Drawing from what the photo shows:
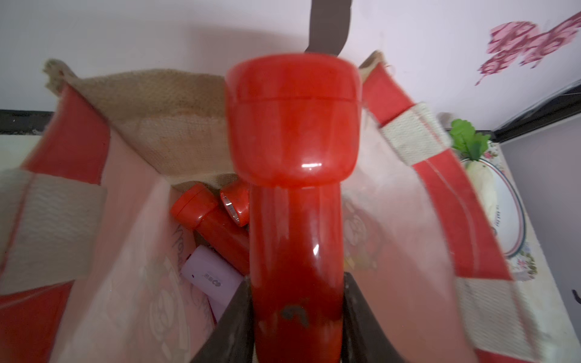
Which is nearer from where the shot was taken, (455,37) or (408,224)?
(408,224)

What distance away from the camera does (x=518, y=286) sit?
0.12 meters

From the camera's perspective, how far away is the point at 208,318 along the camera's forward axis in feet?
0.77

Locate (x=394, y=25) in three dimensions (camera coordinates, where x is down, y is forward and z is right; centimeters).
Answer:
(-18.0, 26.2, 13.1)

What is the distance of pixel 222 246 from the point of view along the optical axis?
225 mm

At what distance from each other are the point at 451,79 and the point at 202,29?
422mm

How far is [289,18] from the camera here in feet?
0.77

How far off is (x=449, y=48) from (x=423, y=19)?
0.289 ft

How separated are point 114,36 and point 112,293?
0.806 feet

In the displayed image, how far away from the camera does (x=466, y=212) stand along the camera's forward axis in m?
0.14

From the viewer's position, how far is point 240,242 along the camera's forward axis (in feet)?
0.75

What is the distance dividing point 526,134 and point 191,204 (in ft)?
2.73

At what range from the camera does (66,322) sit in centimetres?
8.1

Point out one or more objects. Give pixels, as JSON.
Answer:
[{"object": "held flashlight", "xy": [292, 157]}]

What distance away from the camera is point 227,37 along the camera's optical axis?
0.24 meters

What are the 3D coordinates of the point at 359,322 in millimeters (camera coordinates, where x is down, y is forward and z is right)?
(47, 68, 23)

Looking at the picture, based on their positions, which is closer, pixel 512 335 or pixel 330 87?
pixel 330 87

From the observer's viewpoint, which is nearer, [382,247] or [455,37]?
[382,247]
